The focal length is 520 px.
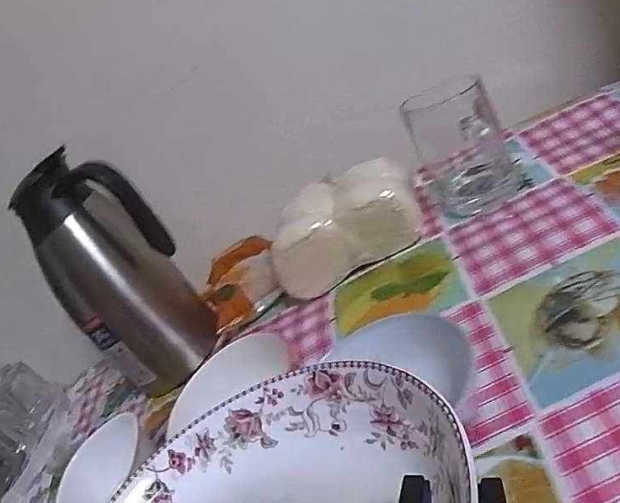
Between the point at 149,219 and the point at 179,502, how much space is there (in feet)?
1.065

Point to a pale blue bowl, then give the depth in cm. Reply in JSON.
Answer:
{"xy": [410, 352], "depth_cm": 30.6}

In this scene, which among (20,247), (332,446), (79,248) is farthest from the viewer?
(20,247)

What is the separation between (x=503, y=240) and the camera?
40.3 cm

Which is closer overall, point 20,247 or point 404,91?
point 404,91

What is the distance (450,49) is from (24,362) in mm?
795

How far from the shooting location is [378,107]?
622 mm

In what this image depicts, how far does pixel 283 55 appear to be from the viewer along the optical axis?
0.602 metres

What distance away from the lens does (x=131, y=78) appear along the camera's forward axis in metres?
0.614

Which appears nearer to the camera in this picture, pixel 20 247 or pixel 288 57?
pixel 288 57

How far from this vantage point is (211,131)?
63.9cm

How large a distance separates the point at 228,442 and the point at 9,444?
591 millimetres

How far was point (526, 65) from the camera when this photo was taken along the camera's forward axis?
0.589m

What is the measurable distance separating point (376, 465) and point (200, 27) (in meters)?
0.575

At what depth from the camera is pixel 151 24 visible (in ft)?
1.927

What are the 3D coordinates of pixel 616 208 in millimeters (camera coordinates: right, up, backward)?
(235, 43, -355)

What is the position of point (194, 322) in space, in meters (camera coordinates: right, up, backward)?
(-0.127, -0.072, -0.549)

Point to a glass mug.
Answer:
[461,158]

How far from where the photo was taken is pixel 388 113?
62.5 centimetres
